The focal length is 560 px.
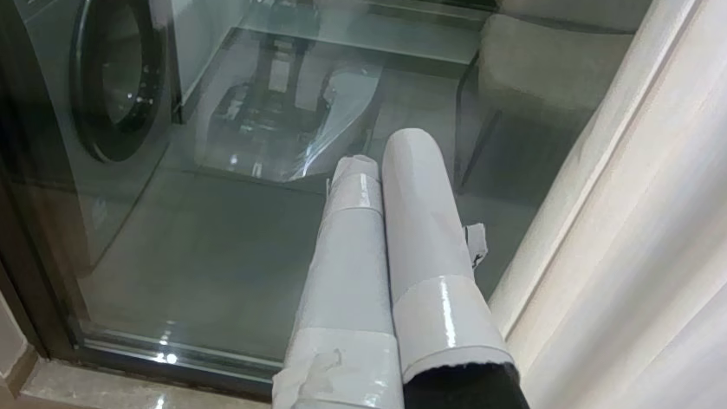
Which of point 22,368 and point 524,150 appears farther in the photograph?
point 22,368

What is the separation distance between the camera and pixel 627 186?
0.486 metres

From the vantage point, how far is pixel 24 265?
991 millimetres

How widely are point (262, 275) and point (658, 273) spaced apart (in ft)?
2.003

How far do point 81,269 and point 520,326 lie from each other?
81.0cm

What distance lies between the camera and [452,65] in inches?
24.91

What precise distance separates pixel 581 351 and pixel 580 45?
0.377m

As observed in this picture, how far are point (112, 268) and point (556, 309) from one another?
0.791 meters

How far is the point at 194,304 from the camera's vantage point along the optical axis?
1.071 meters

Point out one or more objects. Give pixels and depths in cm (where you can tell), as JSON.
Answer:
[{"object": "glass", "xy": [194, 255]}, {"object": "washing machine", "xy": [98, 66]}, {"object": "stone threshold", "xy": [141, 399], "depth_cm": 120.5}]

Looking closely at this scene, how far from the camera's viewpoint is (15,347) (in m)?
1.176

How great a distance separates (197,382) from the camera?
1205 millimetres

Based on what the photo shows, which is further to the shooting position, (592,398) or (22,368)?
(22,368)

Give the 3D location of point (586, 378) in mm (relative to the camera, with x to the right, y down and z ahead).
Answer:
(294, 230, 755)

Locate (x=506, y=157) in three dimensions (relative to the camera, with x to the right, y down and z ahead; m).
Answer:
(0.177, -0.059, 0.709)

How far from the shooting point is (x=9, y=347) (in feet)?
3.782

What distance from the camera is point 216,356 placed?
46.90 inches
